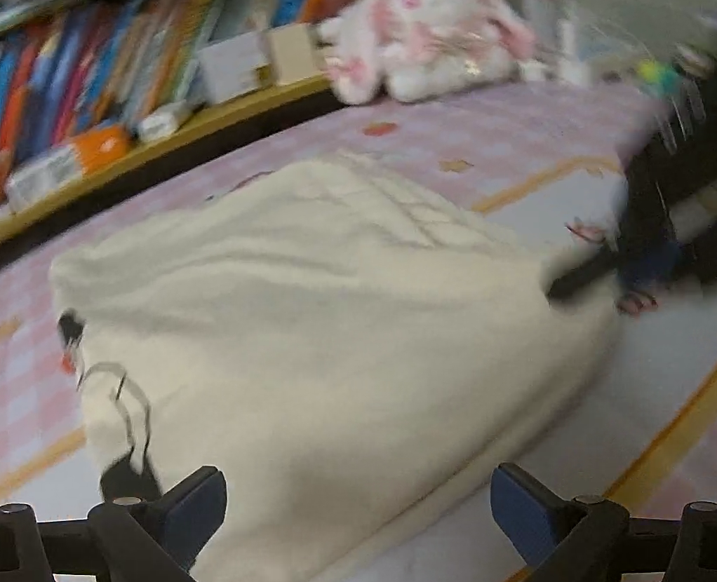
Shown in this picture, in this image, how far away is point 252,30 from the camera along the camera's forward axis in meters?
0.59

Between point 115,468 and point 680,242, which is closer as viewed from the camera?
point 680,242

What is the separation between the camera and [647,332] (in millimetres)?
234

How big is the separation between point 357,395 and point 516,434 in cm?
6.8

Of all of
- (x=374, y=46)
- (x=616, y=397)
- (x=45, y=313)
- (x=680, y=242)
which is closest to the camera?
(x=680, y=242)

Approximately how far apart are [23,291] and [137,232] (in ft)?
0.53

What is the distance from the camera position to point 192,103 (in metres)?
0.60

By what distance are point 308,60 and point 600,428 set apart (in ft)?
1.83

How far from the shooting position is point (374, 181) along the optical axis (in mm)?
364

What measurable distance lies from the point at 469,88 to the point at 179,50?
0.35m

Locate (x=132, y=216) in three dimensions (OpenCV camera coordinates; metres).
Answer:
(-0.225, -0.078, 0.488)

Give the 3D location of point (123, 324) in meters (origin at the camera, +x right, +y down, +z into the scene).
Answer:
(-0.133, 0.017, 0.275)

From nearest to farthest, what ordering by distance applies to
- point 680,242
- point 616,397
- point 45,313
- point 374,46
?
1. point 680,242
2. point 616,397
3. point 45,313
4. point 374,46

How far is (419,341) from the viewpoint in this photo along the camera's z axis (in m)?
0.23

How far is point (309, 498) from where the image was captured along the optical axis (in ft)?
0.63

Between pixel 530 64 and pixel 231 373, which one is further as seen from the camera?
pixel 530 64

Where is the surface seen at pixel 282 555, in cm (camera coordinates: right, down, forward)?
(-2.9, 9.9, 17.9)

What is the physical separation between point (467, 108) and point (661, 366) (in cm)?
39.6

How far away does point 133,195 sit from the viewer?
56.2 cm

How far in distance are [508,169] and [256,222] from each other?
0.20 m

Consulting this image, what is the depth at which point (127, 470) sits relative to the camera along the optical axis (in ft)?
0.70

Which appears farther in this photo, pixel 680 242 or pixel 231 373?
pixel 231 373

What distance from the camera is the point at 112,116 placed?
0.57 m
